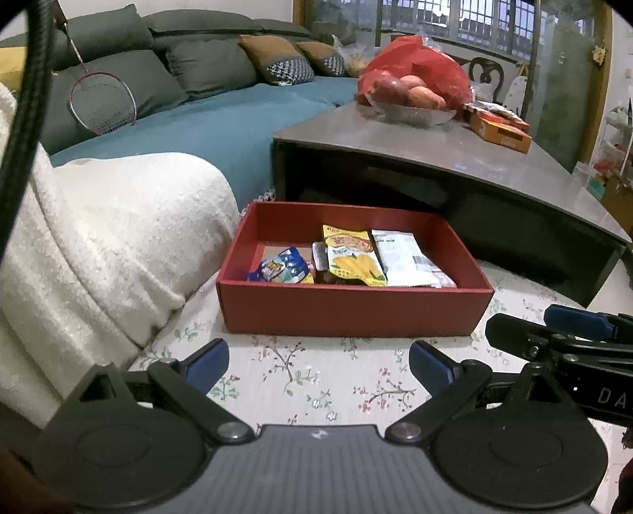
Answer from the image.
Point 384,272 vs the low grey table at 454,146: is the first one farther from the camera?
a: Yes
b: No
b
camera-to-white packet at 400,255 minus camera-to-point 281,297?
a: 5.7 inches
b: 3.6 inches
b
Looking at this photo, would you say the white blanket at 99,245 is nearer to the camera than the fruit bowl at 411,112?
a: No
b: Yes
b
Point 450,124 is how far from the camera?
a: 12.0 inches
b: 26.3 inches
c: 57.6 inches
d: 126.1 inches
b
